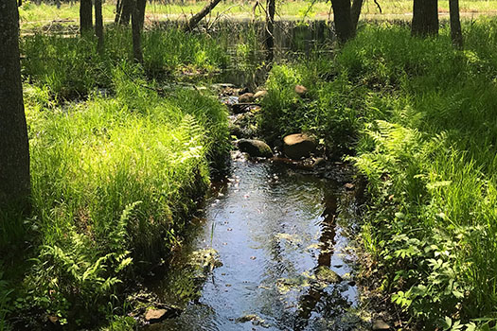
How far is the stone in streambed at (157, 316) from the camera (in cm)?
398.8
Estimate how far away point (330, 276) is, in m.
4.543
